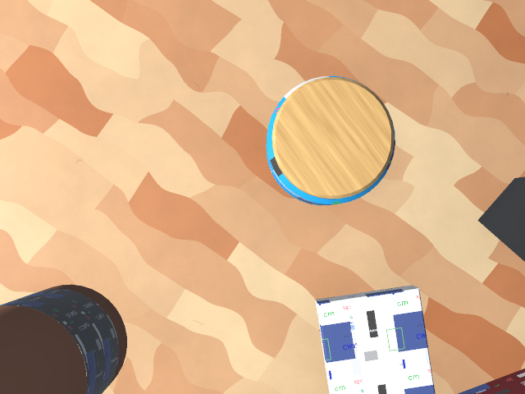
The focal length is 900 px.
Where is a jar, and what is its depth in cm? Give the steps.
Location: (330, 141)
Edges: (330, 76), (330, 204)
Size in pixels = 204 - 76 = 128 px
Actual size ≈ 8.3 cm
Depth = focal length × actual size / size in pixels = 900 × 8.3 / 128 = 58.4 cm
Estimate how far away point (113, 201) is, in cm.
67.9
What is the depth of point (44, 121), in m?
0.680
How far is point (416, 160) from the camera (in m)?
0.680
